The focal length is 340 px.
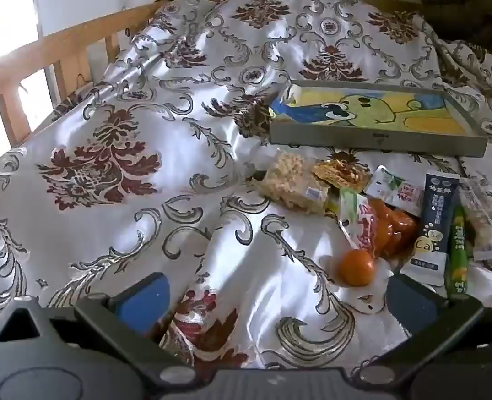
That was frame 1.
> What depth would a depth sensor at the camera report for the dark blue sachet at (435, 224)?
0.319 metres
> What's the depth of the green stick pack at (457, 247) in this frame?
0.287 metres
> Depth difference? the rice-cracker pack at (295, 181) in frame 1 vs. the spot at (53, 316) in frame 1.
0.292 metres
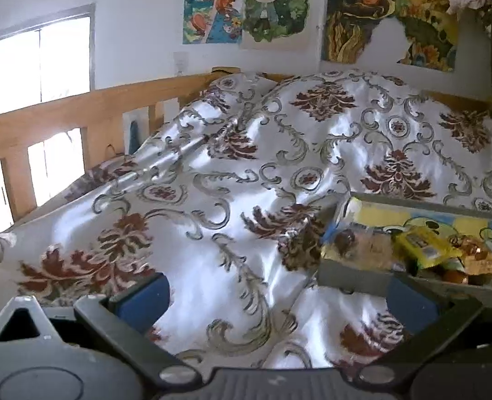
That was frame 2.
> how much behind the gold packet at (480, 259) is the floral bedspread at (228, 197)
0.132 metres
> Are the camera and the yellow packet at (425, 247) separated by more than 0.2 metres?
yes
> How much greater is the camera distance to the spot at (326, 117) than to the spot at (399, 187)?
0.114 metres
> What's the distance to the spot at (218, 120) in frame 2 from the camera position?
0.815 metres
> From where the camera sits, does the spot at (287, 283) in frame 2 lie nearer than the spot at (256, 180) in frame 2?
yes
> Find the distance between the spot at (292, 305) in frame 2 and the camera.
0.341 metres
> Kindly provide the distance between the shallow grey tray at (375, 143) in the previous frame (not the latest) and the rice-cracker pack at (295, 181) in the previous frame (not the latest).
0.177 metres
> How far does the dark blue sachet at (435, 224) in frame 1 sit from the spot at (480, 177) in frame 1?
0.157 metres
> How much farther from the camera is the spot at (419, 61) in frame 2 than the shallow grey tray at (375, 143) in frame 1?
0.601 metres
